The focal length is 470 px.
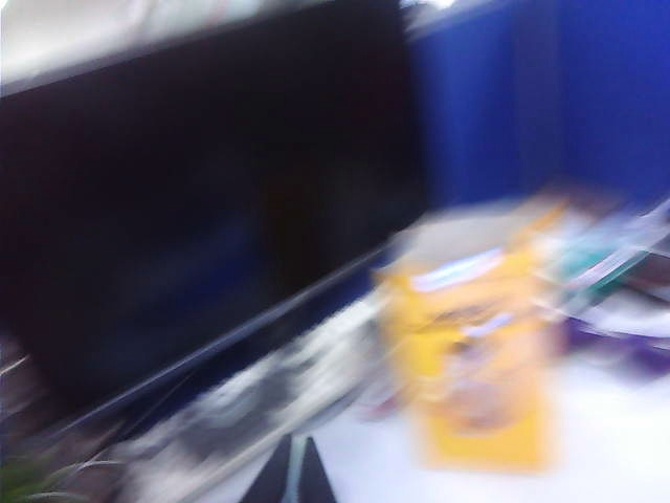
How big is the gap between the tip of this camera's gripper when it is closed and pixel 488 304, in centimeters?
40.2

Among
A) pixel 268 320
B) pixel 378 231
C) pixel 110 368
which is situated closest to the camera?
pixel 110 368

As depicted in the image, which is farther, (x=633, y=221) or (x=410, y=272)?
(x=633, y=221)

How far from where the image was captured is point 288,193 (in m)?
0.621

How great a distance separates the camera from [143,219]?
20.99 inches

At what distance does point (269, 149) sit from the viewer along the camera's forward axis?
1.937 feet

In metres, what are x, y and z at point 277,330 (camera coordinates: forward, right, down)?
(0.794, -0.110, 0.130)

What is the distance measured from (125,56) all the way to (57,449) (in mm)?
472

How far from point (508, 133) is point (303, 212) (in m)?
0.536

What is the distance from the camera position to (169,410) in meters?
0.731

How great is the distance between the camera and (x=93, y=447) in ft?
2.032

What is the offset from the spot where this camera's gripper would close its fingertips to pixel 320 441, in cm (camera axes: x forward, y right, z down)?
(57.1, -2.3, 22.6)

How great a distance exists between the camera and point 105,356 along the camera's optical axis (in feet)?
1.808

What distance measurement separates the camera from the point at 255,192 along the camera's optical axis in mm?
597

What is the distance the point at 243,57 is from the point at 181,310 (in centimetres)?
30.9

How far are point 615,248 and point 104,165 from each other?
68.0 cm

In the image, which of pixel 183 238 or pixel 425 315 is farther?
pixel 183 238

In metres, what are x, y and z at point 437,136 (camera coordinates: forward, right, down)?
(0.872, 0.171, -0.213)

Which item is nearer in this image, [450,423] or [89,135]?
[89,135]

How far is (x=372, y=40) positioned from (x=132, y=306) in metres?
0.448

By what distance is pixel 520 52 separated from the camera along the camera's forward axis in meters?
0.907

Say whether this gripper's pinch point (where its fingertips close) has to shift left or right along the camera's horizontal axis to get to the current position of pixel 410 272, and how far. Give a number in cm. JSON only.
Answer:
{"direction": "right", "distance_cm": 7.6}

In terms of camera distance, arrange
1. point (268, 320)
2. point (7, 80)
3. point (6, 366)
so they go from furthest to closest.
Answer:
point (268, 320) > point (6, 366) > point (7, 80)

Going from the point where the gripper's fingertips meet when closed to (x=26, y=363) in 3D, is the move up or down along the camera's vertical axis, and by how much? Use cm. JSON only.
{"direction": "down", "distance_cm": 8.0}

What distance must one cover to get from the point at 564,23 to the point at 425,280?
0.647m

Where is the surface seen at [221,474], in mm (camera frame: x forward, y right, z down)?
(637, -163, 295)

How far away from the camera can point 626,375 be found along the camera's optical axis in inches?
24.71
